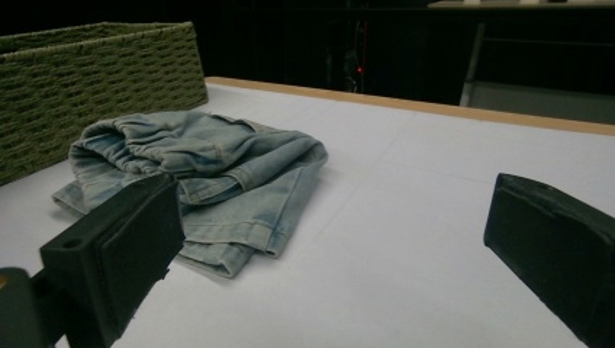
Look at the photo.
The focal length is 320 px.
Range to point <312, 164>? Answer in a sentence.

Point <312, 164> has a depth from the camera of 28.5 centimetres.

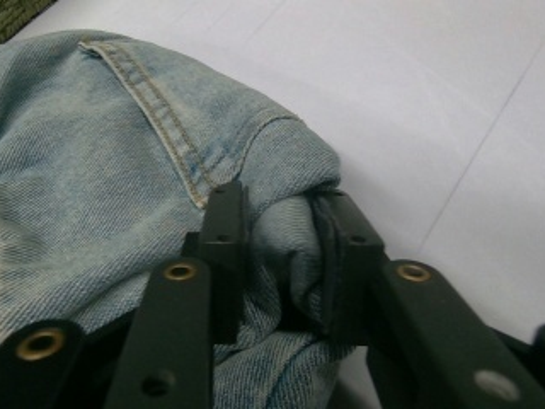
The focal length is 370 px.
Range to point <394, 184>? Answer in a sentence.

Point <394, 184> has a depth from the camera of 12.7 centimetres.

